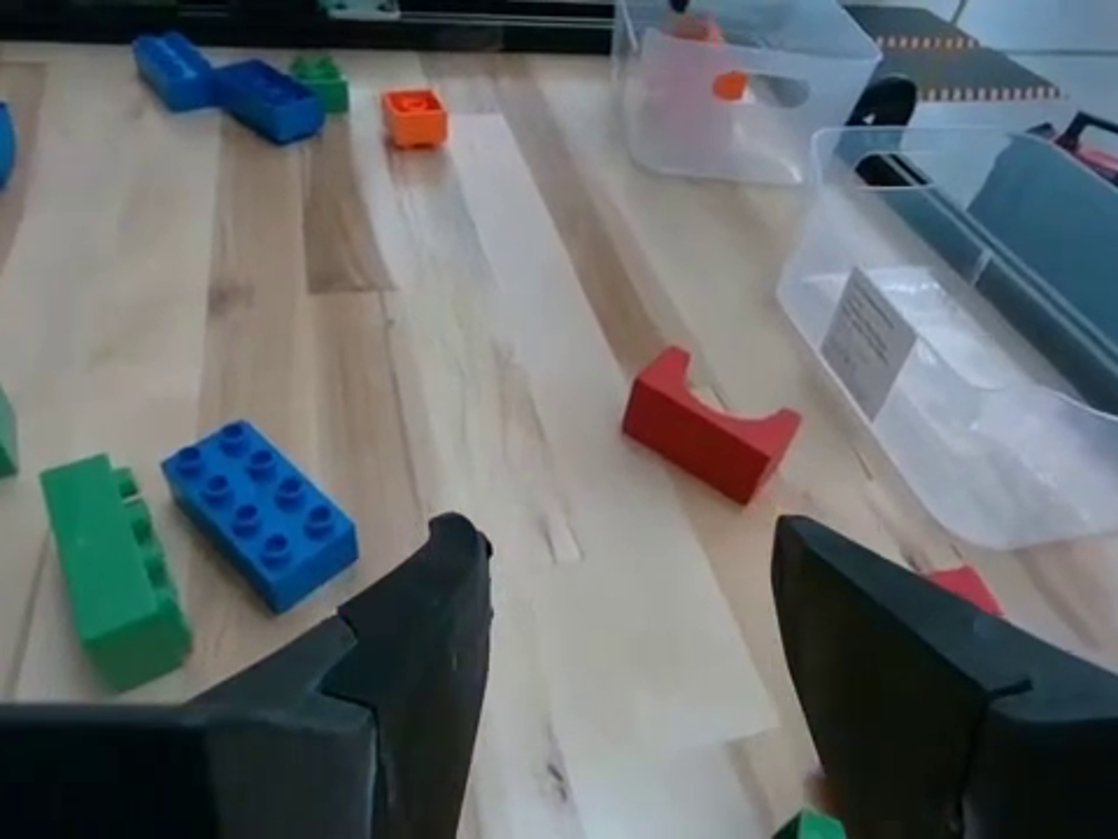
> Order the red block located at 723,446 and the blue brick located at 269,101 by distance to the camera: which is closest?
the red block
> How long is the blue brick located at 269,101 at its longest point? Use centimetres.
7.1 centimetres
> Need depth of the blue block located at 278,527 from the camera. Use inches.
9.4 inches
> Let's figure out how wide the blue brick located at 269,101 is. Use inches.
1.5 inches
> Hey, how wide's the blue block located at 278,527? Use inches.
1.4 inches
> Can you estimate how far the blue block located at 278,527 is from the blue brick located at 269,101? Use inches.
12.0 inches
